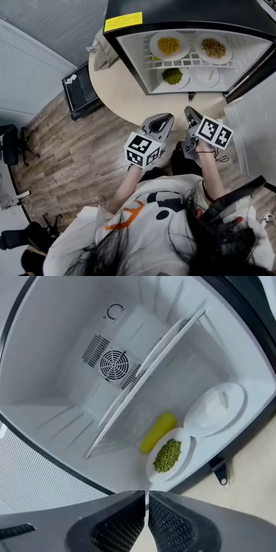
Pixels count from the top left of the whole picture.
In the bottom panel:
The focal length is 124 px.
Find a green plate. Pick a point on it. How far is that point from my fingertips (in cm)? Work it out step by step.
Where the fingertips would meet: pixel (139, 490), depth ≈ 10.7 cm
Green plate: pixel (167, 456), depth ≈ 29.0 cm
Ahead = object depth − fingertip depth = 29.0 − 10.7 = 18.3 cm
Right of the fingertips ≈ 5.5 cm
Down from the fingertips ≈ 0.5 cm
Straight-line distance = √(ahead² + right² + down²) = √(18.3² + 5.5² + 0.5²) = 19.1 cm
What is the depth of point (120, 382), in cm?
34.3
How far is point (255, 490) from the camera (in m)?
0.147
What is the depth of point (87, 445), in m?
0.291
